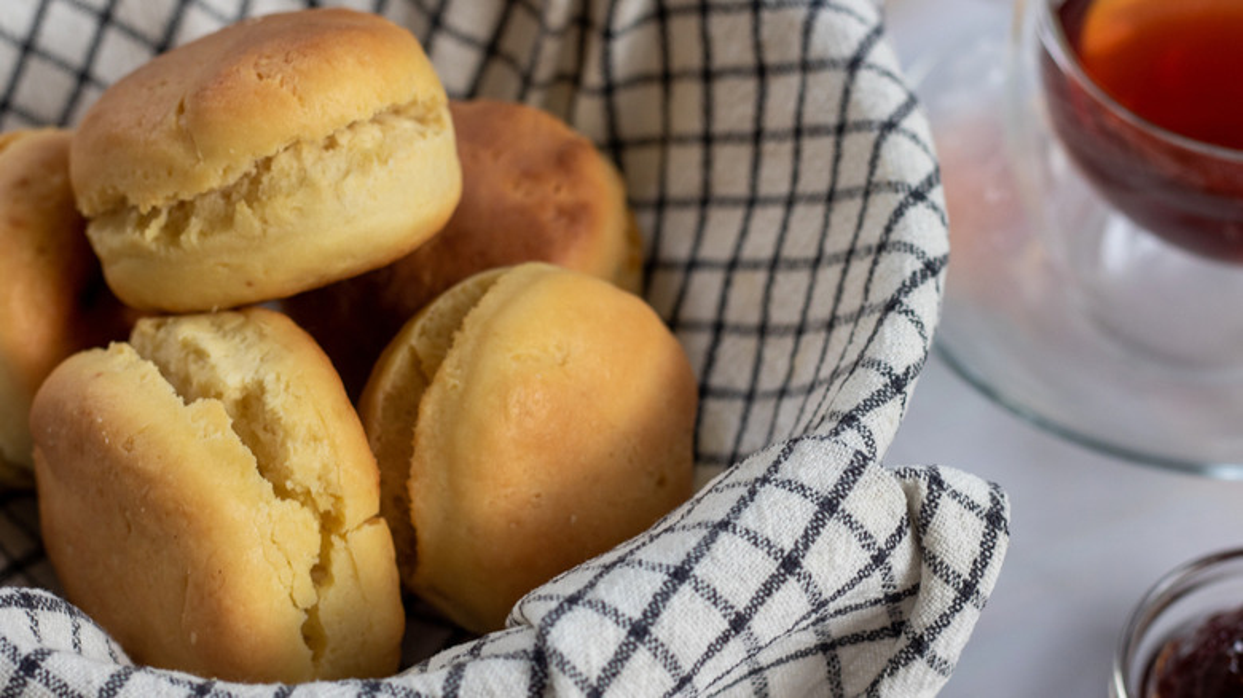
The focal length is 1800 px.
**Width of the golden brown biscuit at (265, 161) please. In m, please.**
0.062

